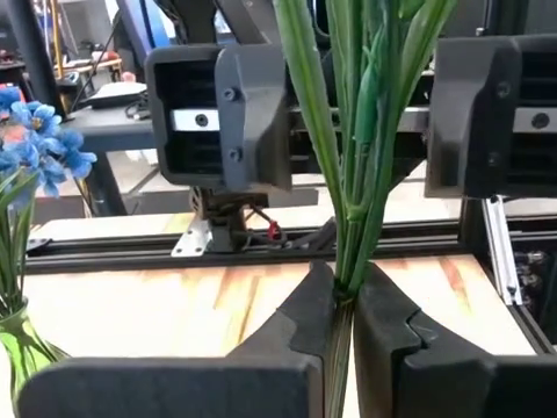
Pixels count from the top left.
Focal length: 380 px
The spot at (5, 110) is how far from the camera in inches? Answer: 10 inches
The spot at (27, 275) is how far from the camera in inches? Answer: 24 inches
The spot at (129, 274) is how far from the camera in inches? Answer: 23 inches
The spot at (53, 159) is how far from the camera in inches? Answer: 10 inches
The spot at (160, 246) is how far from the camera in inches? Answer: 25 inches
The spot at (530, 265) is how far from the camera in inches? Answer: 21 inches
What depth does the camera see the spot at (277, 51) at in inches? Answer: 5 inches
